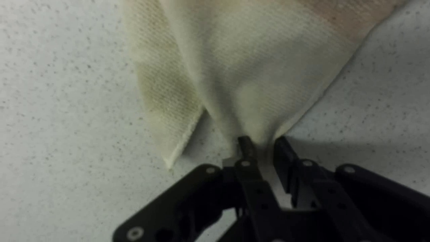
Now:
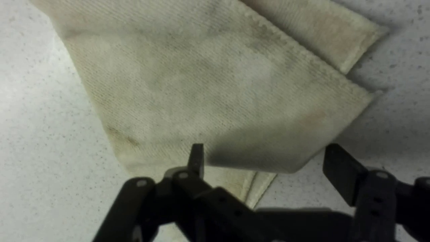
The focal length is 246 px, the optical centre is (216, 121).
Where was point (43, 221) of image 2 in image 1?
out of view
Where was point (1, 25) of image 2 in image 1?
out of view
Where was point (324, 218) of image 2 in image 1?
on the gripper
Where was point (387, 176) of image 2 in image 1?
on the gripper
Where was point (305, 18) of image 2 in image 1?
out of view
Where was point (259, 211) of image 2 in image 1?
on the gripper
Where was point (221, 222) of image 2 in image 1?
on the gripper
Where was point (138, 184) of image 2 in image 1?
on the gripper
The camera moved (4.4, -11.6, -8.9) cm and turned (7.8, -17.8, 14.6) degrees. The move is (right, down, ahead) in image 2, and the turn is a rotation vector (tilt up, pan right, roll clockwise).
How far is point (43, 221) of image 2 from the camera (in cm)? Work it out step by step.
Same point in image 1: out of view, so can't triangulate
Depth ≈ 29.4 cm
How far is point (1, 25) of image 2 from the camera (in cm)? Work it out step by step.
Same point in image 1: out of view, so can't triangulate
Depth ≈ 19.9 cm
